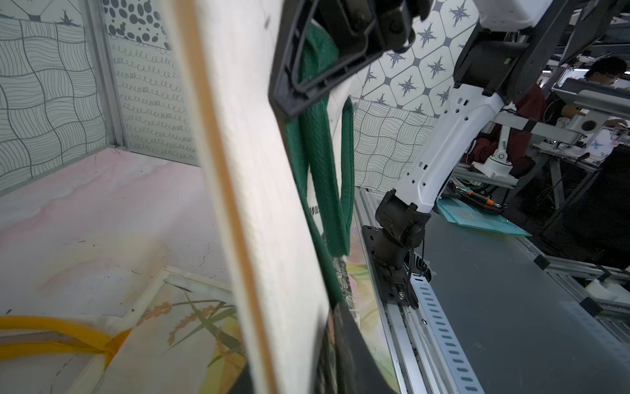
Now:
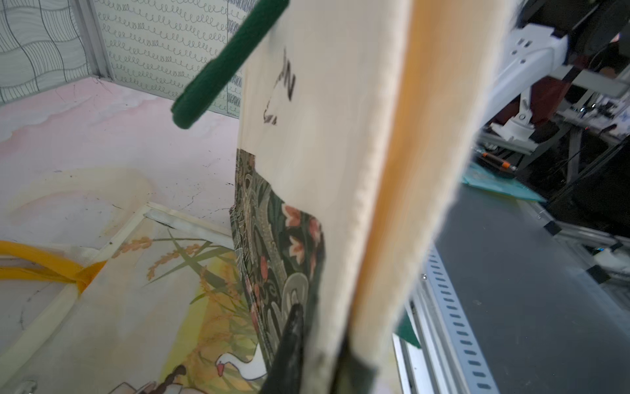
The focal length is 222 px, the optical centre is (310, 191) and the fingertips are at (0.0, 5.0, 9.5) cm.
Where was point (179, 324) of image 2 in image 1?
[198, 389]
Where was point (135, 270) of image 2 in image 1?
[157, 336]
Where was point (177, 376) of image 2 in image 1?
out of view
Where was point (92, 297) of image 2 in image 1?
[118, 367]
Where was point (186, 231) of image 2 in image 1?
[202, 293]
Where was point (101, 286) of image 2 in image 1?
[127, 354]
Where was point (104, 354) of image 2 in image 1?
out of view
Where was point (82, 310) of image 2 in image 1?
[110, 380]
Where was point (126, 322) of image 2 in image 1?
[151, 390]
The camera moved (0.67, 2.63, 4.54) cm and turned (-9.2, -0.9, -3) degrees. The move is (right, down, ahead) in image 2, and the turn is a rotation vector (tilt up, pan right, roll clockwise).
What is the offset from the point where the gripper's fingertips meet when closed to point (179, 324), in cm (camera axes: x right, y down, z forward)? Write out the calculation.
Match in image 1: (198, 389)
Lens distortion: small
Without the rotation = (198, 389) rotated by (9.2, 0.9, 3) degrees = (207, 326)
Shift in x = 207 - 179 = 28 px
Pixels from centre = 207 - 310 = -103 px
Depth = (focal length * move right - pixels from centre * move ahead) / shift = (222 * 0.67 - (-103) * 4.54) / 28 = (148.74 - (-467.62)) / 28 = 616.36 / 28 = 22.0 cm
Right of the camera ≈ -13.1 cm
Down from the camera ≈ 12.4 cm
Offset = (right, down, depth) - fingertips = (-13.1, 12.4, 22.0) - (0.0, 5.0, 9.5) = (-13.1, 7.4, 12.5) cm
Between the fingers? no
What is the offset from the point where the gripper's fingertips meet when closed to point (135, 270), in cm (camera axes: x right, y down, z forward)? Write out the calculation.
Match in image 1: (157, 336)
Lens distortion: small
Without the rotation = (157, 336) rotated by (9.2, 0.9, 3) degrees = (168, 281)
Shift in x = 168 - 135 = 33 px
Pixels from centre = 168 - 310 = -142 px
Depth = (focal length * move right - pixels from centre * move ahead) / shift = (222 * 0.67 - (-142) * 4.54) / 33 = (148.74 - (-644.68)) / 33 = 793.42 / 33 = 24.0 cm
Right of the camera ≈ -19.0 cm
Down from the camera ≈ 8.0 cm
Offset = (right, down, depth) - fingertips = (-19.0, 8.0, 24.0) - (0.0, 5.0, 9.5) = (-19.0, 3.0, 14.5) cm
Between the fingers? no
